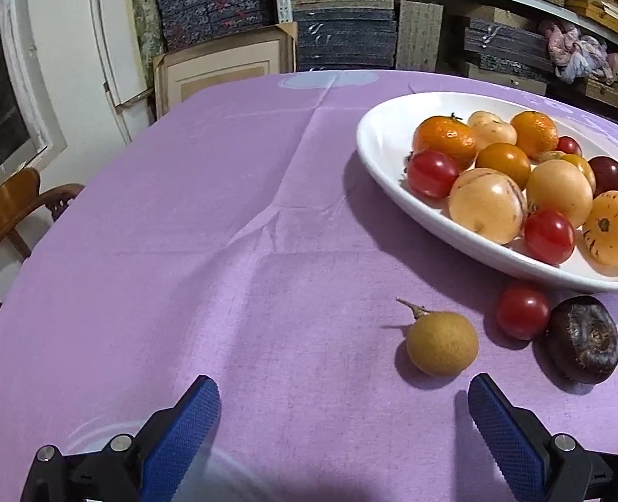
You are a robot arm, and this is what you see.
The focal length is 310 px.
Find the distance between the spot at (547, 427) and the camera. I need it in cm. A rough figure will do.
9 cm

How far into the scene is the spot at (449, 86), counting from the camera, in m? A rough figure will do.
0.42 m

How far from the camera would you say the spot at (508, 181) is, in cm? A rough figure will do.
14 cm

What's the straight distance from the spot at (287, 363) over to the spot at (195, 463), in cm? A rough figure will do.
6 cm

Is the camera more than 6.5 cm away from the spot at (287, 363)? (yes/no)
Yes

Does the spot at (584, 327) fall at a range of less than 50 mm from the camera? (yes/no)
No

